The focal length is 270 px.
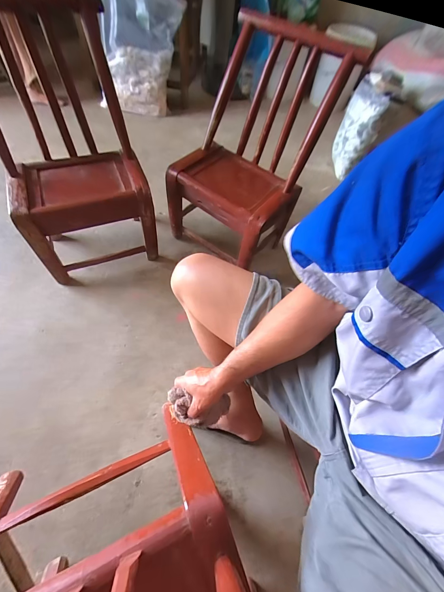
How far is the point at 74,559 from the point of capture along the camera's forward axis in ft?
1.890

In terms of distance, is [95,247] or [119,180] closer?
[119,180]

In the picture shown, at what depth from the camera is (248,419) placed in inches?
25.84

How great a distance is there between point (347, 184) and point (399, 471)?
0.980 feet

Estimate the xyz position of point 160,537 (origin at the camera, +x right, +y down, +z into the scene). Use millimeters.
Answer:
(-77, 302, 334)

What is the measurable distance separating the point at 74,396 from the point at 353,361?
0.754 meters

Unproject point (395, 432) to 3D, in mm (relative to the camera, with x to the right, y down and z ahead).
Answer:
(182, 143, 280)

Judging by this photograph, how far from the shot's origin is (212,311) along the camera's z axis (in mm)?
502

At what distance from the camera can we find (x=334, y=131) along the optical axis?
4.680 ft

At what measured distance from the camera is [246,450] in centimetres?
72.6

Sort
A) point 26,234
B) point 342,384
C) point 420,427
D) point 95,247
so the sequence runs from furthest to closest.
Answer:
point 95,247 → point 26,234 → point 342,384 → point 420,427

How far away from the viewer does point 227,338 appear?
0.522m

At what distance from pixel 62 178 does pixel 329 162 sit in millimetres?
1347

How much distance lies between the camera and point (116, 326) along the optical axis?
87.9 centimetres

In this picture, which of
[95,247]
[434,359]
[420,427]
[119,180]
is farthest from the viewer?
[95,247]

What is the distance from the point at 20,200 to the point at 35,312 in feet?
1.160

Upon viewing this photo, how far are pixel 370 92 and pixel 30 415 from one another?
1.808 metres

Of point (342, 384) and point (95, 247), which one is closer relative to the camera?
point (342, 384)

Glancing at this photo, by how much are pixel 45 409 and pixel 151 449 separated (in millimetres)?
434

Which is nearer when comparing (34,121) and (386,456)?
(386,456)

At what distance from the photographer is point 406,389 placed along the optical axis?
278 millimetres

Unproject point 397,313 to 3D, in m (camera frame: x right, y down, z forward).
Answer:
(0.159, 0.016, 0.244)

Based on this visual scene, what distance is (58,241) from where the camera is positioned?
3.483 feet
